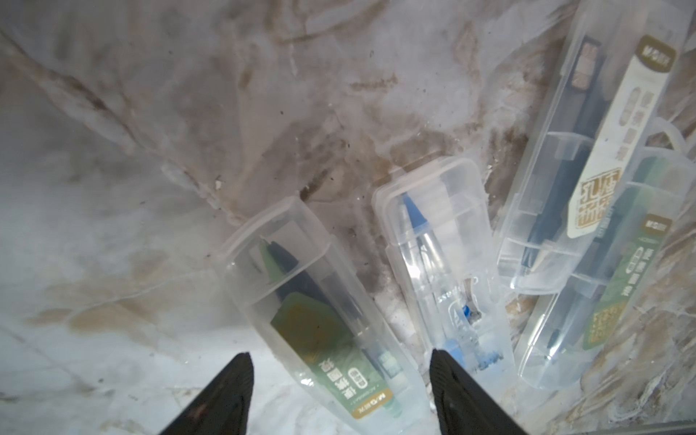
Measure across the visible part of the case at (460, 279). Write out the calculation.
True span ≈ 5.1 cm
Opposite edges: (405, 295), (496, 269)
Span in the image = sqrt((496 - 405)^2 + (295 - 269)^2) = 95 px
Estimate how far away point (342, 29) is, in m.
0.087
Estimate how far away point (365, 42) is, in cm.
9.0
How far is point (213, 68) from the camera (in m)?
0.084
